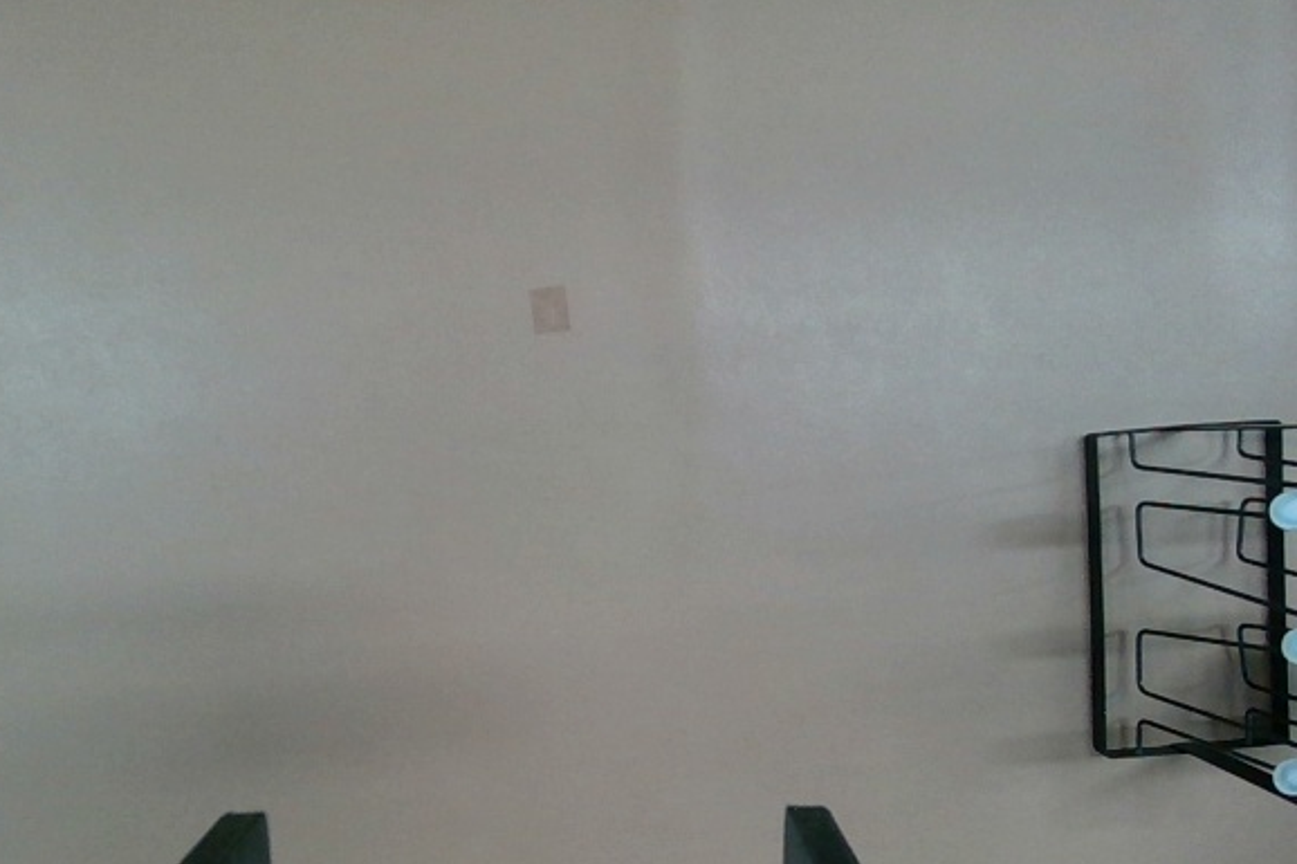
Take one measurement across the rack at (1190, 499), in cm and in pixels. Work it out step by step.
Actual size ≈ 22.8 cm
Edges: (1190, 425), (1190, 755)
Size in the image = 755 - 425 = 330 px
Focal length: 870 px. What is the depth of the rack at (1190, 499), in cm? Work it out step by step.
Distance from the camera = focal length * actual size / size in the image = 870 * 22.8 / 330 = 60.1 cm
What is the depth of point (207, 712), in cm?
58.6
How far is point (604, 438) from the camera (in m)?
0.583
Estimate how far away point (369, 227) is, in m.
0.569
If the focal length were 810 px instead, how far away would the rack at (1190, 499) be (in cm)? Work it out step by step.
Distance from the camera = focal length * actual size / size in the image = 810 * 22.8 / 330 = 56.0 cm
